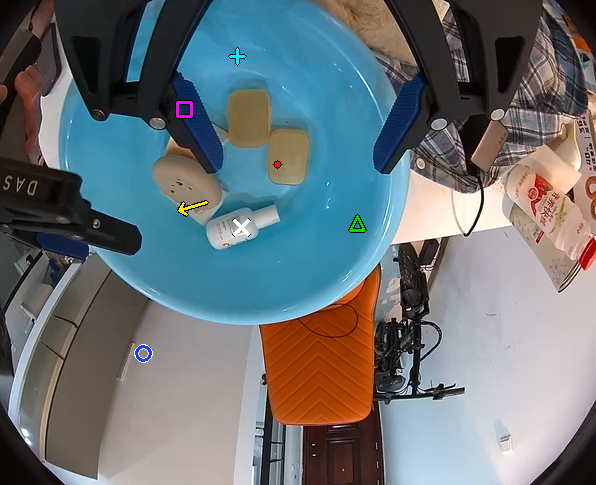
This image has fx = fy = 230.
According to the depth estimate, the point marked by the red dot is 22.9 centimetres from the camera.
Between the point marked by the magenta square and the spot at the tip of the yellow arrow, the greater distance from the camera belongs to the spot at the tip of the yellow arrow.
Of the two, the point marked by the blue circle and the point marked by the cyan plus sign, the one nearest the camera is the point marked by the cyan plus sign.
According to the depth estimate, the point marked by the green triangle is 17.6 centimetres from the camera.
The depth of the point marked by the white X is 25.7 centimetres.
